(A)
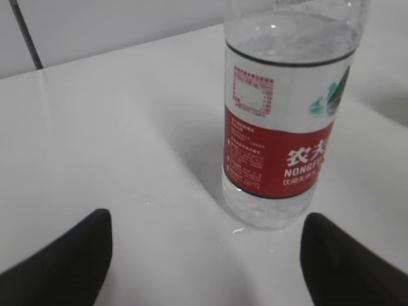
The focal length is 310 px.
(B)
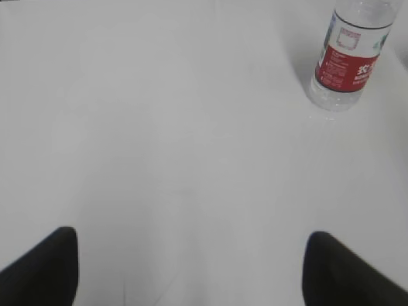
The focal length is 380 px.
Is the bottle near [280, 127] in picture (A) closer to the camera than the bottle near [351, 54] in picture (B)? yes
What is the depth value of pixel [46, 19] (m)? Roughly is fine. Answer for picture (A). 0.38 metres
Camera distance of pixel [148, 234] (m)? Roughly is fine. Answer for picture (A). 0.21 metres
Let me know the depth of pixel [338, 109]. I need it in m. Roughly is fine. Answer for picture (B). 0.46 metres
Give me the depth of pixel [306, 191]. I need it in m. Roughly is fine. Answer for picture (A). 0.19 metres
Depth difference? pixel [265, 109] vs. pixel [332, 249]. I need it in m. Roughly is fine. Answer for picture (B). 0.36 metres
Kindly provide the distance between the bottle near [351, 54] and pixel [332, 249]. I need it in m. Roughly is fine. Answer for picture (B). 0.34 metres
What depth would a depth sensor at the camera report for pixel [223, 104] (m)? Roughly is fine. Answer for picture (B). 0.47 metres
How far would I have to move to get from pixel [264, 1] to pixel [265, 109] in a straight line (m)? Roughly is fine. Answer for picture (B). 0.25 metres
